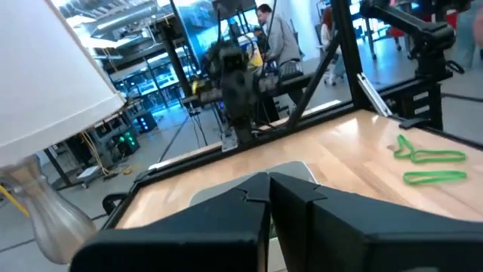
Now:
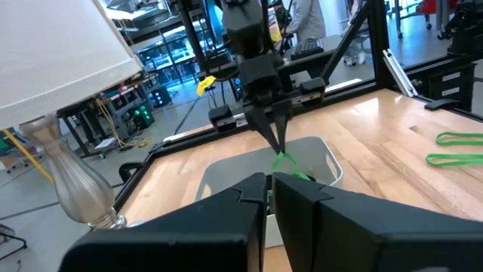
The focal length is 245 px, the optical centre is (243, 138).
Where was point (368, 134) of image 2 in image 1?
[349, 155]
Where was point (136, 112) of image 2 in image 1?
[121, 138]
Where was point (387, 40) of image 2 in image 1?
[360, 64]
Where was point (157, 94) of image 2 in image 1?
[142, 120]
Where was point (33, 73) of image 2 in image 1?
[14, 117]
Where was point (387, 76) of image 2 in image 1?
[363, 98]
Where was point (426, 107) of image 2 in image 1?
[400, 126]
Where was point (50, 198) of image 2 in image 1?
[25, 234]
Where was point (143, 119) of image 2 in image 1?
[128, 145]
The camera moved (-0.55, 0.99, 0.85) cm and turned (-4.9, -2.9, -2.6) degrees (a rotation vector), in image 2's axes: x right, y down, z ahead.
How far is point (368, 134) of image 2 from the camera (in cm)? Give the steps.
Match in image 1: (349, 155)
Lens distortion: small
With the camera's turn undone = (349, 155) rotated by (4.9, 2.9, 2.6) degrees = (363, 139)
Disparity in x = 363 − 368 = -5 px, too small to triangulate
Depth by eye ≈ 49.6 cm
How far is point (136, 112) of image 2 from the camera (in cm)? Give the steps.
Match in image 1: (121, 138)
Lens distortion: small
With the camera's turn undone = (121, 138) rotated by (4.9, 2.9, 2.6) degrees = (136, 112)
Disparity in x = 136 − 136 = 0 px, too small to triangulate
Depth by eye ≈ 405.7 cm
